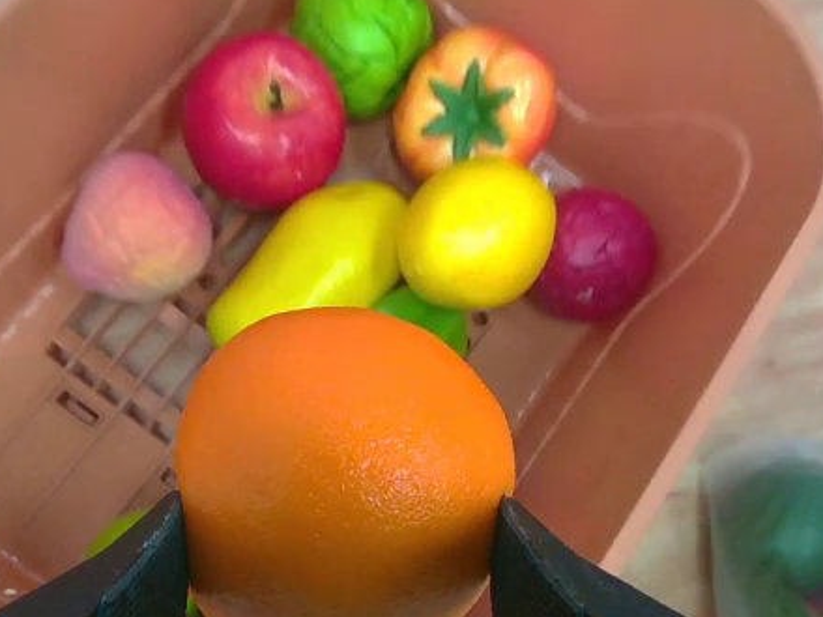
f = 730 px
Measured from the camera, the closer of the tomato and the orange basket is the orange basket.
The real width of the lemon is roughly 67 millimeters.
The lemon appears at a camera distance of 307 millimeters.
